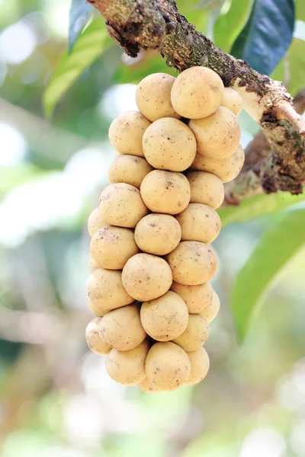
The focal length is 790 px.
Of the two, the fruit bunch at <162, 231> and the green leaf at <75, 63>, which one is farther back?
The green leaf, by depth.
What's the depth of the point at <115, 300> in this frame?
Around 437 mm.
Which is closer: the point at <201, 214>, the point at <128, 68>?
It looks like the point at <201, 214> is nearer.
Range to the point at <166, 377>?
Somewhere near 428 mm.
